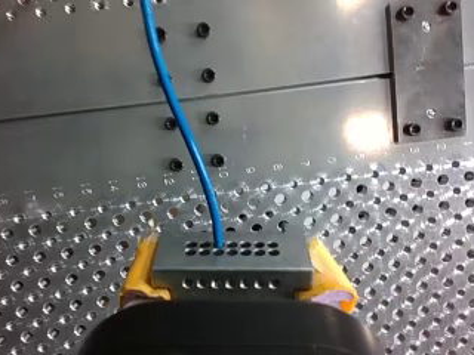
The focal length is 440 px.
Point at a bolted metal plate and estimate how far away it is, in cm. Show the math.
Location: (425, 70)
Endpoints: (392, 72), (463, 68)
Apparent size = √((463 - 392)² + (72 - 68)²) = 71 px
Actual size ≈ 5.0 cm
Distance from the camera = focal length · actual size / apparent size = 440 · 5.0 / 71 = 31.0 cm
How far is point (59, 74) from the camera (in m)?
0.311
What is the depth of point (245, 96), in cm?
31.8
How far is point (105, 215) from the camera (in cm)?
32.6
